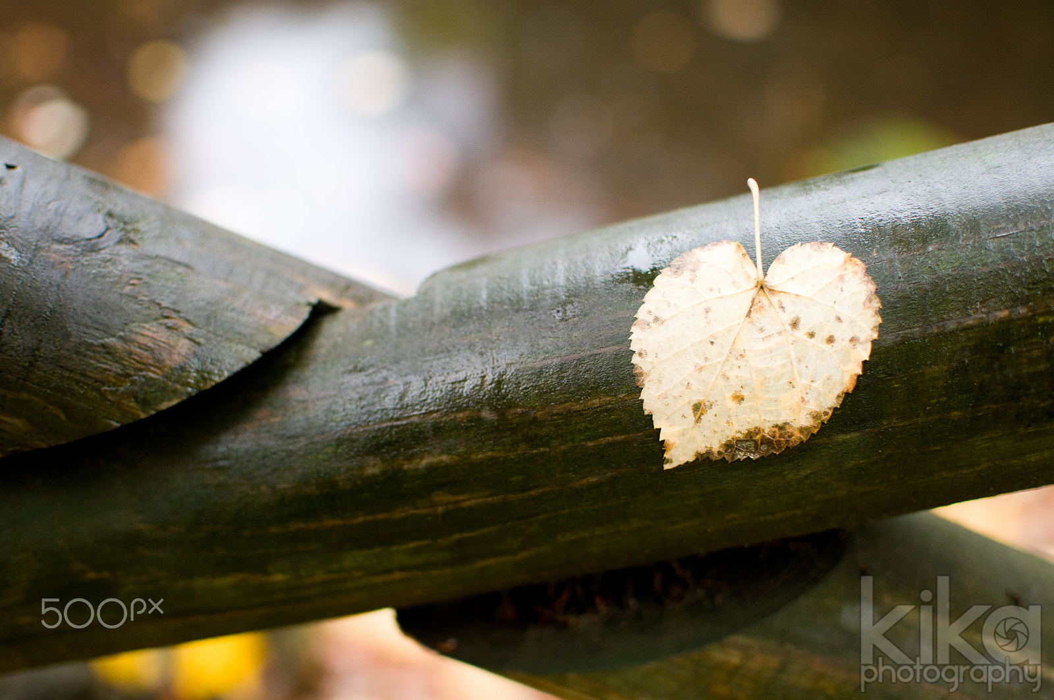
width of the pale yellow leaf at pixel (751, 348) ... 6.0 centimeters
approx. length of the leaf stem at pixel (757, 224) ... 2.5 centimeters
